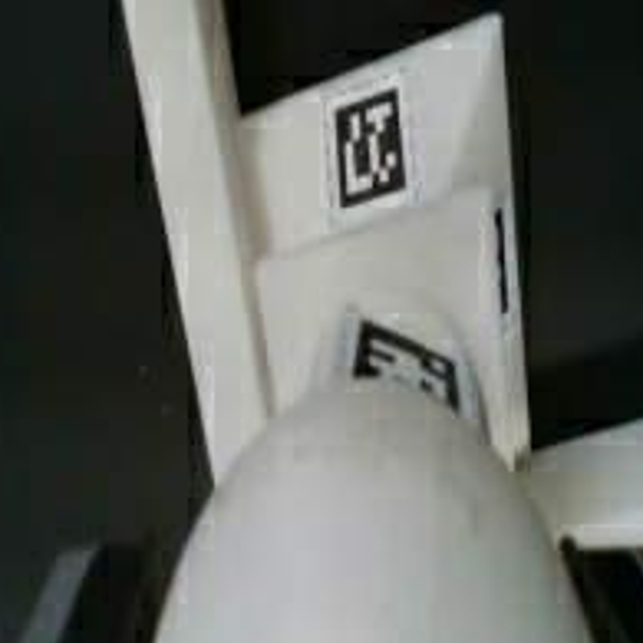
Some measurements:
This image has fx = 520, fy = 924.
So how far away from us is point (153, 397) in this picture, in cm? 20.3 centimetres.
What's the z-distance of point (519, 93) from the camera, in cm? 17.0 centimetres.
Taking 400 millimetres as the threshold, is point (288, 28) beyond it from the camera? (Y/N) N.
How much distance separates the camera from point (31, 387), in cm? 20.7 centimetres.
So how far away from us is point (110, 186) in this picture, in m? 0.188 metres.
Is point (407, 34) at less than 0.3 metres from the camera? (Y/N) Y.
